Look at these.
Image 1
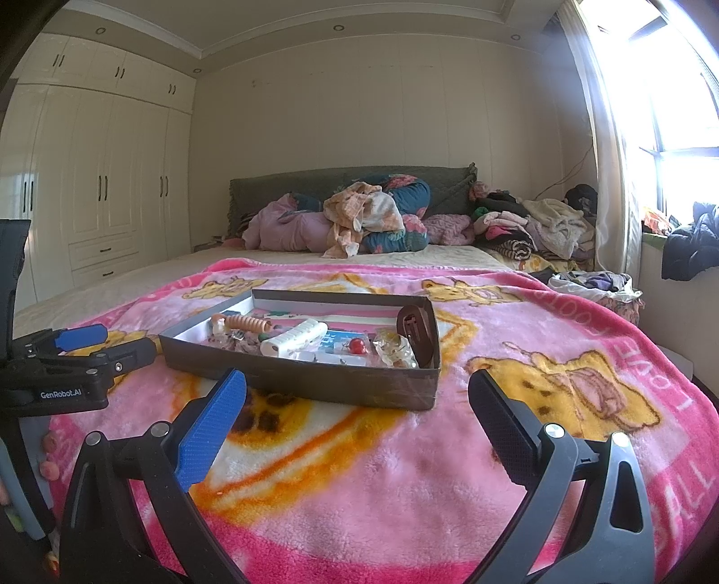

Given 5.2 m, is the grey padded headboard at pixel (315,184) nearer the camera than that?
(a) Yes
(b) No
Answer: a
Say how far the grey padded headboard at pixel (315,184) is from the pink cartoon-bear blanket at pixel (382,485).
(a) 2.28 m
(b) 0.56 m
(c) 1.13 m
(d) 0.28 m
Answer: a
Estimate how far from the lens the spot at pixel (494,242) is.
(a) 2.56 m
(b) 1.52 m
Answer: b
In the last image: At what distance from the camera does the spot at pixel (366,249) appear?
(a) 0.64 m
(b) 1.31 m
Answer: b
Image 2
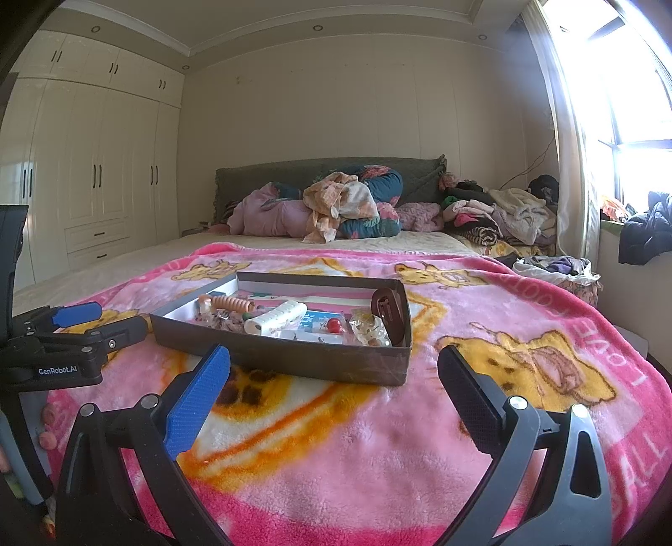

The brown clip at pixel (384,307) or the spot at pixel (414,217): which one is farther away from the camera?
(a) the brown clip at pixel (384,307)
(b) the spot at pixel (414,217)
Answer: b
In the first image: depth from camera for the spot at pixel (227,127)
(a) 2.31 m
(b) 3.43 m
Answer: a
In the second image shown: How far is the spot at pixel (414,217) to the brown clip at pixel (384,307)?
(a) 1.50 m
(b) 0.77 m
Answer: a
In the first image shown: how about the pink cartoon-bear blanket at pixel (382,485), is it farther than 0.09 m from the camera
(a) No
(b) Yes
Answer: b
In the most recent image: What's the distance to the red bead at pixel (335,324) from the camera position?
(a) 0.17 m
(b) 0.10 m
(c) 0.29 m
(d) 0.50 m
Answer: c
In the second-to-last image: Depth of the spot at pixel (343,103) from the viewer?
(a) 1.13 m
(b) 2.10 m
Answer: b
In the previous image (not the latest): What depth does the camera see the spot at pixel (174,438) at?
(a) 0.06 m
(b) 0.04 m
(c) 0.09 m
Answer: a
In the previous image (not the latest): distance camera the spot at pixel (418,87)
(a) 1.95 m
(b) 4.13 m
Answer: a
